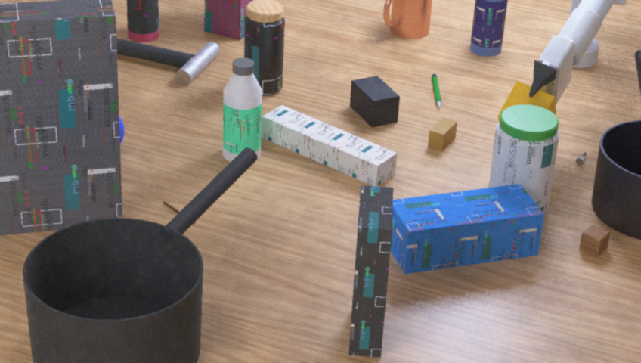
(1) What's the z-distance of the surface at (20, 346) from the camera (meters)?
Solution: about 1.61 meters
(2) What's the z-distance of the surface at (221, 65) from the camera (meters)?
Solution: about 2.24 meters
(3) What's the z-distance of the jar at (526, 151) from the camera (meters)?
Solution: about 1.82 meters
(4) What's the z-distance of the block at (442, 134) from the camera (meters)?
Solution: about 2.02 meters
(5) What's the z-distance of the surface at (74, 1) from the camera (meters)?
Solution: about 1.71 meters
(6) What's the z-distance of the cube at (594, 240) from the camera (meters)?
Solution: about 1.81 meters
